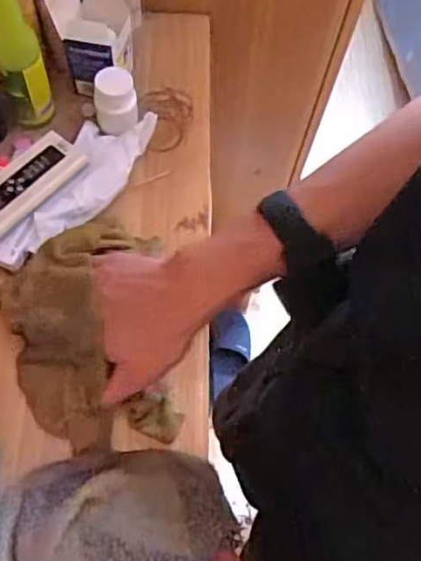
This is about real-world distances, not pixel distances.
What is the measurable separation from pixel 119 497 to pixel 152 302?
14.0 centimetres

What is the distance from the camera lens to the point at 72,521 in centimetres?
44.4

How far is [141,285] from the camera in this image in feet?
1.54

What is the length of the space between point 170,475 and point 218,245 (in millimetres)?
174

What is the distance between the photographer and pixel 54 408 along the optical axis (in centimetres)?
50.8

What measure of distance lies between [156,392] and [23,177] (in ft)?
0.75

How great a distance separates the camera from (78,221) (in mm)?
566

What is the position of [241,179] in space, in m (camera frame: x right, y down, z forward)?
(0.048, -0.164, 0.983)

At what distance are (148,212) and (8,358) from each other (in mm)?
187

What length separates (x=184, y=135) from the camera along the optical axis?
2.031 feet

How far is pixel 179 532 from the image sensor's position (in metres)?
0.45

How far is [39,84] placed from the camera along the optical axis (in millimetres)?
570

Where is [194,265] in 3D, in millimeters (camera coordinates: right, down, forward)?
(-12, -12, 456)

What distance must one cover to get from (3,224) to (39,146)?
87mm

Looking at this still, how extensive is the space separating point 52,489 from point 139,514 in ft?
0.23

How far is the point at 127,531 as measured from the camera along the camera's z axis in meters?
0.44

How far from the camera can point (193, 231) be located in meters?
0.59

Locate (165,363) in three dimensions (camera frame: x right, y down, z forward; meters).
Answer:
(-0.035, 0.061, 0.476)
